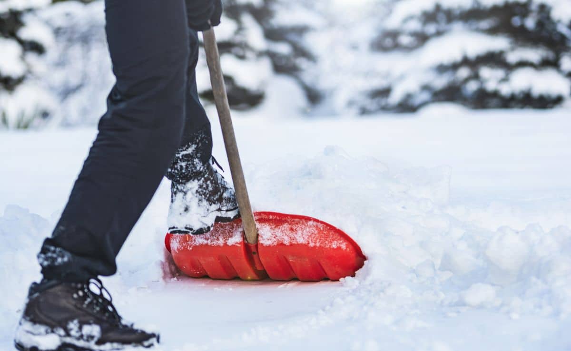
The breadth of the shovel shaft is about 0.03 metres.
